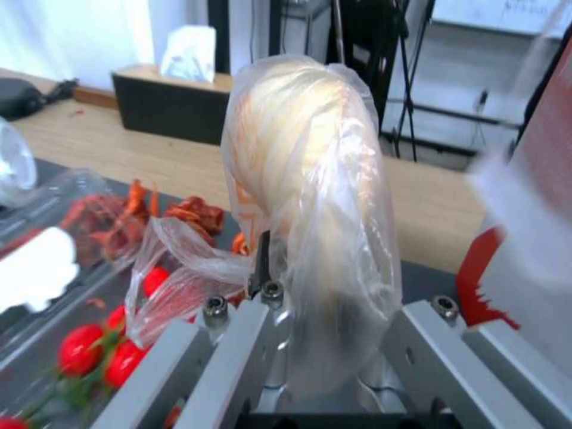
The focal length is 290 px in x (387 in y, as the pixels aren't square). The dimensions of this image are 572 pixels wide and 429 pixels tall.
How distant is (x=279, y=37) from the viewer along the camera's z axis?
116.2 cm

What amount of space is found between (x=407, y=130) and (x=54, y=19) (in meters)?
2.341

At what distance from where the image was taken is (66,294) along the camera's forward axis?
0.856 feet

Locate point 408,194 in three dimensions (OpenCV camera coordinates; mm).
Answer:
(202, -24, 478)

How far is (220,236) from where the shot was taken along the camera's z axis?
365 mm

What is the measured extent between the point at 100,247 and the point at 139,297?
7.0 centimetres

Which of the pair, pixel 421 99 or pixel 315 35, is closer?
pixel 315 35

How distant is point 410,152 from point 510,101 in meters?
0.777

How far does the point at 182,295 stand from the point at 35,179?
33.9 cm

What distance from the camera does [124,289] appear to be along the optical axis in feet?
0.912

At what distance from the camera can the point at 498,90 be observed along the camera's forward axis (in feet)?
7.158

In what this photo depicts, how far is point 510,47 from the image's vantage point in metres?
2.037

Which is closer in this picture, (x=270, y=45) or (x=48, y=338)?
(x=48, y=338)

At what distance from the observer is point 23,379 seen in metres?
0.213

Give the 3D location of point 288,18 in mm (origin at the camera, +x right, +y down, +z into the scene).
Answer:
(10, -742, 1453)

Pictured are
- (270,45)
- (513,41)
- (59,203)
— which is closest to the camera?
(59,203)

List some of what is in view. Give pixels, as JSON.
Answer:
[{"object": "bagged bread", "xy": [310, 173]}]

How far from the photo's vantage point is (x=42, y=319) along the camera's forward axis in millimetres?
242
